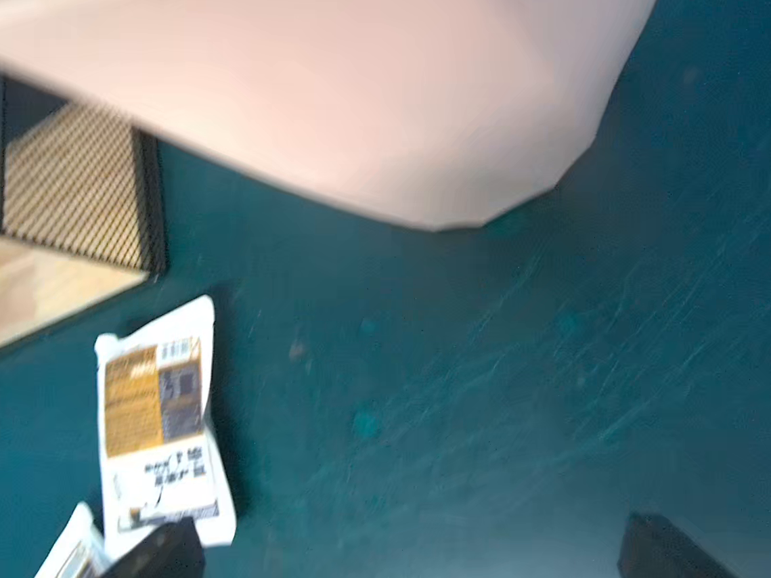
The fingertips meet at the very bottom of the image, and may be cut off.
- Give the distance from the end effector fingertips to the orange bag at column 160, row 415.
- 22.0 cm
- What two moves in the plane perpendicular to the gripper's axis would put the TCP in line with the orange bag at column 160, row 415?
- 14.1 cm to the left, then 8.5 cm down
